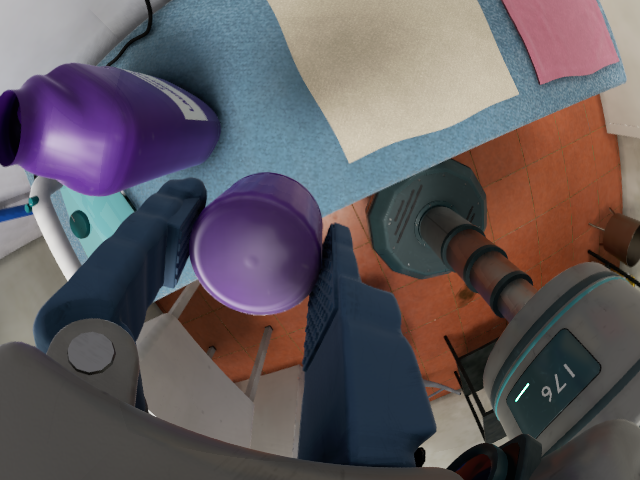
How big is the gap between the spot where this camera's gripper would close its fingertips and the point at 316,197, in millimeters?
230

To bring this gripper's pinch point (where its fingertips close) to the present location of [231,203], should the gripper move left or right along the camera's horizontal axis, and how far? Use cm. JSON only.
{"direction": "left", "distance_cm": 3.3}

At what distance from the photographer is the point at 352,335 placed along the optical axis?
0.212 feet

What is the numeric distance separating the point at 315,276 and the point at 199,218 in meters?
0.052

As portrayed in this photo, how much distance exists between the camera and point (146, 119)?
169mm

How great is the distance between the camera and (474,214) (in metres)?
1.018

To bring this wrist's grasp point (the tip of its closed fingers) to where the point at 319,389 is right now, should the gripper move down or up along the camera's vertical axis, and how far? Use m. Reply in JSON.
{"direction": "down", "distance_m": 0.035}

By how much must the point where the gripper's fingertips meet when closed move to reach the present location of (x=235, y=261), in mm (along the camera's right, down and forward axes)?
(-34, 4, -33)

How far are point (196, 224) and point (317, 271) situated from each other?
0.052 m

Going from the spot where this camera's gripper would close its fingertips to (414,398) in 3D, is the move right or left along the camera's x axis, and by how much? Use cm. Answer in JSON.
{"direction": "right", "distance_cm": 2.0}

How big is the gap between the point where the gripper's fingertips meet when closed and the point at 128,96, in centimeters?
17.7

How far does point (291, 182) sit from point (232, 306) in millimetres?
63

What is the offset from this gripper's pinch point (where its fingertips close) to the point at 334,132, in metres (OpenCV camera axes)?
(0.018, -0.138, 0.191)

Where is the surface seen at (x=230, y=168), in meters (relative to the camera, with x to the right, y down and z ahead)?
(-0.118, -0.094, 0.353)

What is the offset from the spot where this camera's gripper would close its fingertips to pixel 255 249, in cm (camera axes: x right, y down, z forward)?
(-2.5, -0.1, -3.5)

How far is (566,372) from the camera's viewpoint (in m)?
0.227

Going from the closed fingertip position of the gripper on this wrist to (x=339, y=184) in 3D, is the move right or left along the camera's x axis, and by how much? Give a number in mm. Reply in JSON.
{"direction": "right", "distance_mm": 25}

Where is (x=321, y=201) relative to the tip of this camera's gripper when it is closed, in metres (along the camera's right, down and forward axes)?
(0.002, -0.055, 0.224)

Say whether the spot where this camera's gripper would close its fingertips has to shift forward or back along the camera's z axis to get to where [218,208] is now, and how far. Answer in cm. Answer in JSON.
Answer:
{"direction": "back", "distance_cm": 4.2}

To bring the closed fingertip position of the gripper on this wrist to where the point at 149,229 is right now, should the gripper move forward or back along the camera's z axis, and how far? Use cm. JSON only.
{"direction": "back", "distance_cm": 6.7}
